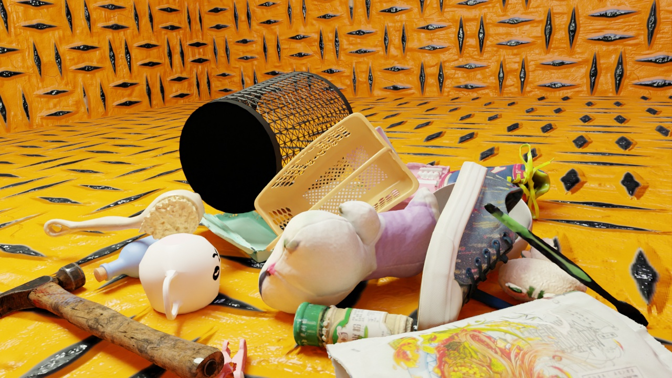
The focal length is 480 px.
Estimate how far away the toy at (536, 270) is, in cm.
51.4
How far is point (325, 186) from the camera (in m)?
0.543
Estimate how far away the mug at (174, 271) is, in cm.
54.2
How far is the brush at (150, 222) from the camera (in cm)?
64.2
